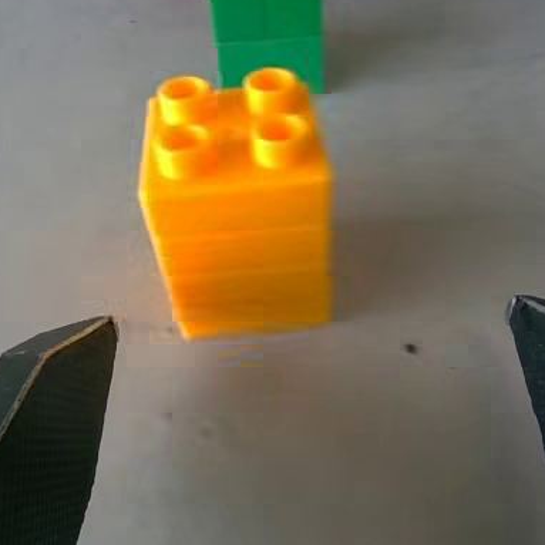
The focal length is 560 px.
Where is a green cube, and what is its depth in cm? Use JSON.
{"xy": [273, 22], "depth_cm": 16.0}
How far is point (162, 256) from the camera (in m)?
0.10
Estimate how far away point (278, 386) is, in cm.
11.4
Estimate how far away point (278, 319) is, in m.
0.12
